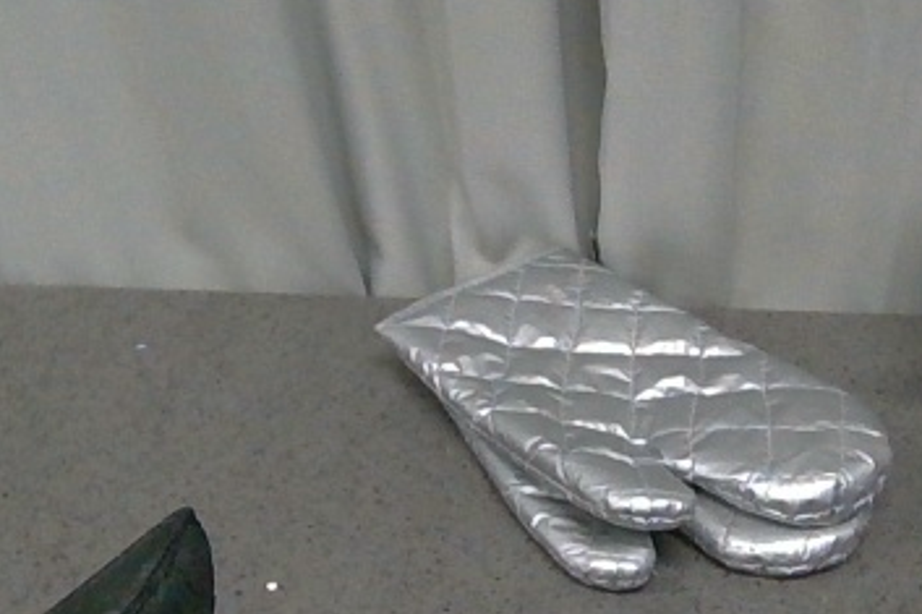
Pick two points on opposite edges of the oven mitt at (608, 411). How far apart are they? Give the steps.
Physical size: about 27.8 cm
Opposite edges: (409, 308), (854, 538)
Size in the image = sqrt((854 - 409)^2 + (538 - 308)^2) = 501 px
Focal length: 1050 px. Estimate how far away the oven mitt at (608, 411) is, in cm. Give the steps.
Depth = focal length * physical size / size in the image = 1050 * 27.8 / 501 = 58.3 cm
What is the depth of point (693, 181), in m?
0.63
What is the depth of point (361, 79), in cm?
63.1
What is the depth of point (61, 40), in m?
0.61
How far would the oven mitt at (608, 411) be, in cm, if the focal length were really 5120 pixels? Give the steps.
Depth = focal length * physical size / size in the image = 5120 * 27.8 / 501 = 284.1 cm
